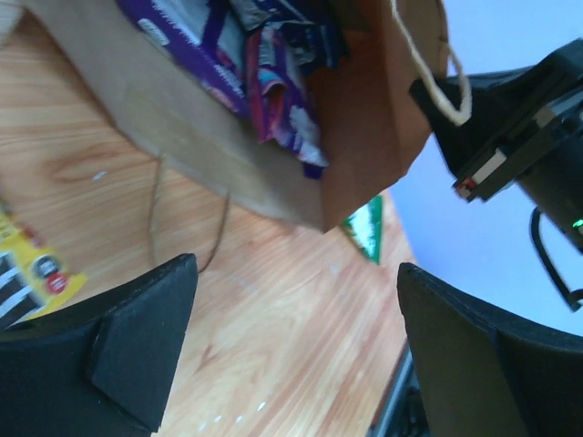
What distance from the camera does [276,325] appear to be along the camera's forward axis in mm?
334

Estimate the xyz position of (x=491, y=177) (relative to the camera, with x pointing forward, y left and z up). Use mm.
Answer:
(202, -111, 26)

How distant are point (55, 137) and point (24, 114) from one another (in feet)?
0.063

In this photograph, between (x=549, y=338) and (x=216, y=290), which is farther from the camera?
(x=216, y=290)

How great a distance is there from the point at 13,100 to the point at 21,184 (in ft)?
0.169

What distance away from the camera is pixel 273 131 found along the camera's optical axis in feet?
1.105

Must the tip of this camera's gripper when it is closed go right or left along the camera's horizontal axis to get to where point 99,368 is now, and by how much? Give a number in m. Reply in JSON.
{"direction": "left", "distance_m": 0.042}

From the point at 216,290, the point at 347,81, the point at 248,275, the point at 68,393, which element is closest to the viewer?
the point at 68,393

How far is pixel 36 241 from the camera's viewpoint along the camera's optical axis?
0.592ft

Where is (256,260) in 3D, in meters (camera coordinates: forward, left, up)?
(0.336, 0.038, -0.037)

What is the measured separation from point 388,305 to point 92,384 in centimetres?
51.3

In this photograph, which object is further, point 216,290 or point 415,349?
point 216,290

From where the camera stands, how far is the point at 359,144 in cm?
40.1

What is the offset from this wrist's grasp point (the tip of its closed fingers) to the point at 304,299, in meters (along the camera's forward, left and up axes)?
(0.232, -0.009, -0.064)

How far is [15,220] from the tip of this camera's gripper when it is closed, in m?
0.146

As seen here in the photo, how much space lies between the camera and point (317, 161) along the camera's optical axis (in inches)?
16.56

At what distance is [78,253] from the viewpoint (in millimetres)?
212

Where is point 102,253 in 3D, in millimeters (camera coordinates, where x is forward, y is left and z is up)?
(224, 123, -20)

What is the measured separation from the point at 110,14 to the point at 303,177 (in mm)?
251

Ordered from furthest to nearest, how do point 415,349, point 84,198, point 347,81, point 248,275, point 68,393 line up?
1. point 347,81
2. point 248,275
3. point 84,198
4. point 415,349
5. point 68,393

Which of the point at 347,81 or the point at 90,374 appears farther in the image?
the point at 347,81

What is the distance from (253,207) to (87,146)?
0.155 meters

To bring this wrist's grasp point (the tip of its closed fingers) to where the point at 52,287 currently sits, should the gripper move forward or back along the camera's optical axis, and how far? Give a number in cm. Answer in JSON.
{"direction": "forward", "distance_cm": 3.1}

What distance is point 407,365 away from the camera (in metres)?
0.532

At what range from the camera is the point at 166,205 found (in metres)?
0.271

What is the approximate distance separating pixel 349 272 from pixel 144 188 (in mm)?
295

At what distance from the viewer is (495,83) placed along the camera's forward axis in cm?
20.2
